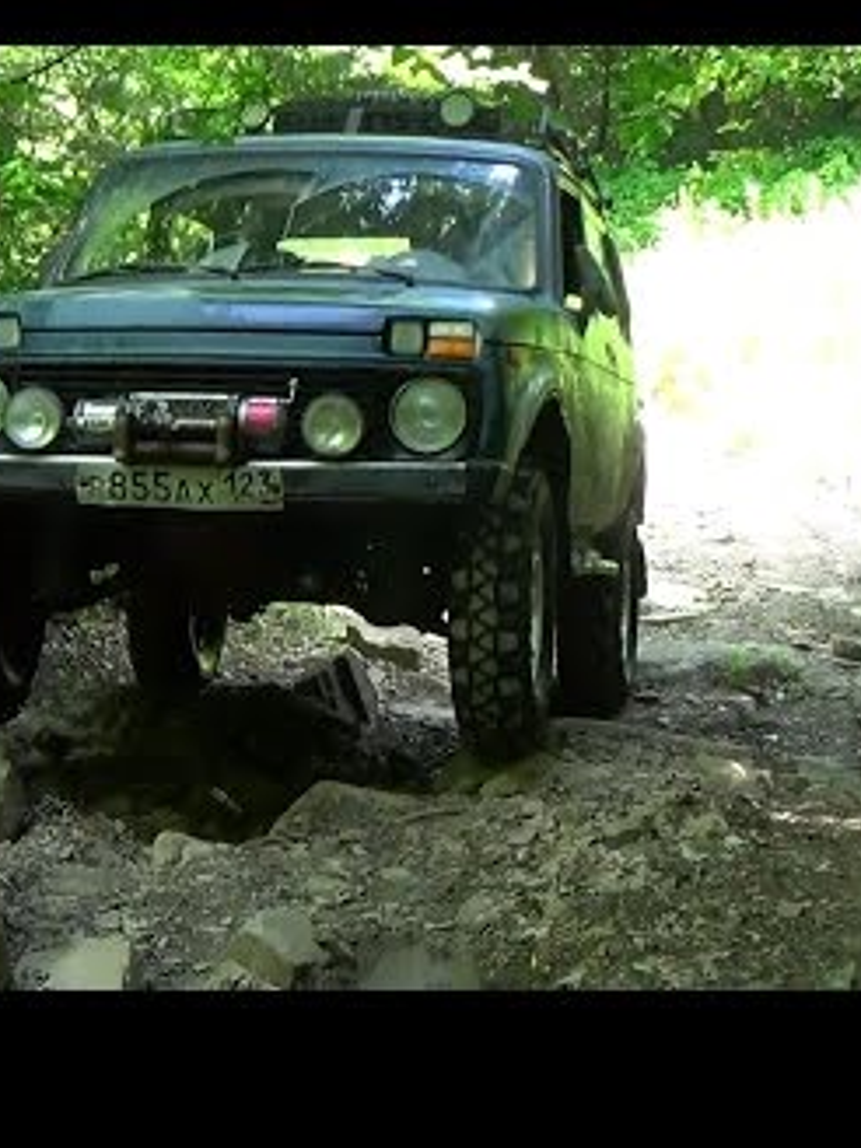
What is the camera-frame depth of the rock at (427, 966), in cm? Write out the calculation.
Opposite edges: (358, 982), (481, 982)
Physical span parallel to the image plane ≈ 28.5 cm
Span in pixels = 481 - 358 = 123 px
Focal length ≈ 1830 px
Distance = focal length × physical span / span in pixels = 1830 × 28.5 / 123 = 424.0 cm
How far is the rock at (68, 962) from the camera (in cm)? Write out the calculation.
Opposite edges: (19, 964), (135, 964)
Physical span parallel to the image plane ≈ 26.7 cm
Span in pixels = 135 - 19 = 116 px
Distance = focal length × physical span / span in pixels = 1830 × 26.7 / 116 = 421.2 cm
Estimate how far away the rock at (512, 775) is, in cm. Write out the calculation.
Opposite edges: (479, 793), (556, 761)
Physical span parallel to the image plane ≈ 24.8 cm
Span in pixels = √((556 - 479)² + (793 - 761)²) = 83 px
Distance = focal length × physical span / span in pixels = 1830 × 24.8 / 83 = 546.8 cm
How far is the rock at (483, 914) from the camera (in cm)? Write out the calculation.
Opposite edges: (456, 912), (503, 912)
Physical span parallel to the image plane ≈ 11.5 cm
Span in pixels = 503 - 456 = 47 px
Distance = focal length × physical span / span in pixels = 1830 × 11.5 / 47 = 447.8 cm
